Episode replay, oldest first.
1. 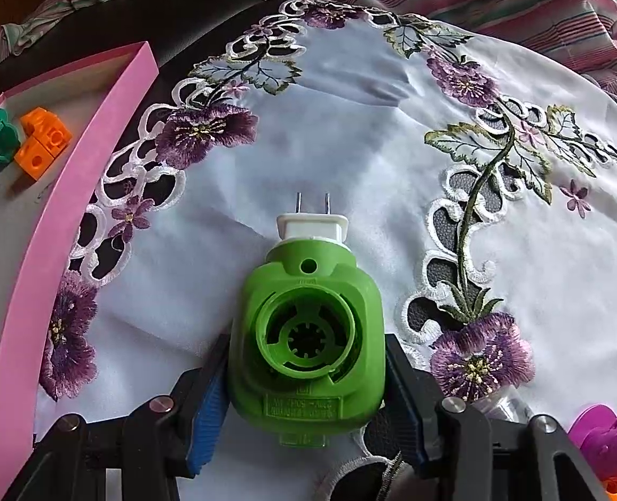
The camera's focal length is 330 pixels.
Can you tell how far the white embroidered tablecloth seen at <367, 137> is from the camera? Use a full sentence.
The image puts the white embroidered tablecloth seen at <367, 137> at a depth of 17.9 centimeters.
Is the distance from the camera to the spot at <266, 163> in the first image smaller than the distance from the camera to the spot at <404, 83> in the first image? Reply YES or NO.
YES
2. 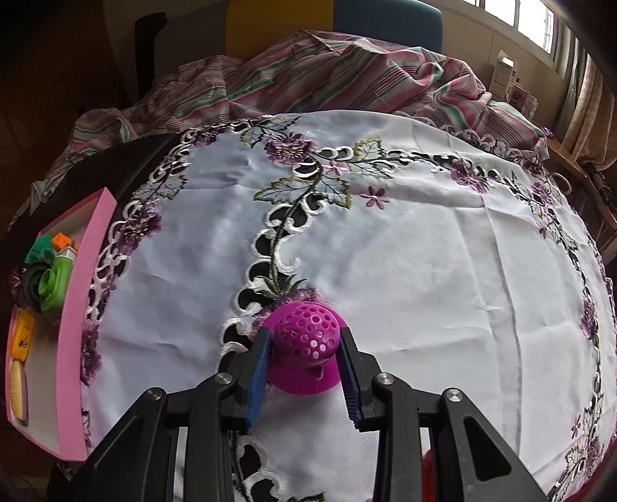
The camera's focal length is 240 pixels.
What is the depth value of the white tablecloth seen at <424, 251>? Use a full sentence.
Looking through the camera, the white tablecloth seen at <424, 251> is about 18.9 centimeters away.
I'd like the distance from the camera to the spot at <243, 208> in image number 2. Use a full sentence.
Seen from the camera, the spot at <243, 208> in image number 2 lies at a depth of 21.7 centimeters.
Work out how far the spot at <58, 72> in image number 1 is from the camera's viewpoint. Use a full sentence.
Relative to the camera, the spot at <58, 72> in image number 1 sits at a depth of 18.7 centimeters.
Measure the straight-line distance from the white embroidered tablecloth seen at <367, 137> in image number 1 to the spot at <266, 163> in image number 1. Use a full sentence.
The white embroidered tablecloth seen at <367, 137> in image number 1 and the spot at <266, 163> in image number 1 are 6.1 centimeters apart.
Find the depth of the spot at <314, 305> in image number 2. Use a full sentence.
From the lens, the spot at <314, 305> in image number 2 is about 11.3 centimeters away.
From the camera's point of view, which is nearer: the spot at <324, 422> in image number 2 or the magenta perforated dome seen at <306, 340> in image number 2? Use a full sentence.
Comparing how far the spot at <324, 422> in image number 2 and the magenta perforated dome seen at <306, 340> in image number 2 are from the camera, the nearer is the magenta perforated dome seen at <306, 340> in image number 2.
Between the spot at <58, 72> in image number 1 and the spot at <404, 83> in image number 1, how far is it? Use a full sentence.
The distance of the spot at <404, 83> in image number 1 from the spot at <58, 72> in image number 1 is about 28.4 centimeters.
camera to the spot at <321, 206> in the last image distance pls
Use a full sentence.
By my estimate, the spot at <321, 206> in the last image is 21.7 centimeters from the camera.
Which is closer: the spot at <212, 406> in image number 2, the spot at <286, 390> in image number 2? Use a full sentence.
For the spot at <212, 406> in image number 2 versus the spot at <286, 390> in image number 2, closer to the camera is the spot at <212, 406> in image number 2.
